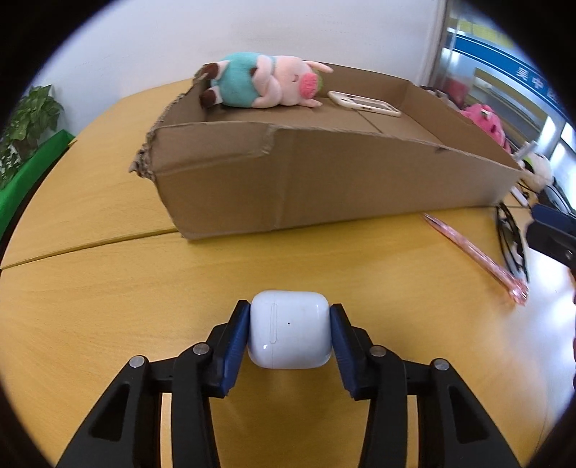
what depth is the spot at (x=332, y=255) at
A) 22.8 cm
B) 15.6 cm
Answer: B)
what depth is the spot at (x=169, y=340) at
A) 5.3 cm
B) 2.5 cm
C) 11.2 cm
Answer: C)
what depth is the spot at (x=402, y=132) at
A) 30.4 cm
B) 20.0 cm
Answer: A)
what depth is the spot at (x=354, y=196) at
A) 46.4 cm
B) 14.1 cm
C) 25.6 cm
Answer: B)
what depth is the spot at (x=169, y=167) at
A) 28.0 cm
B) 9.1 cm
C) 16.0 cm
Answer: B)
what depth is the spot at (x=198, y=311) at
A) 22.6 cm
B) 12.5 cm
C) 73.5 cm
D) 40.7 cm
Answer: B)
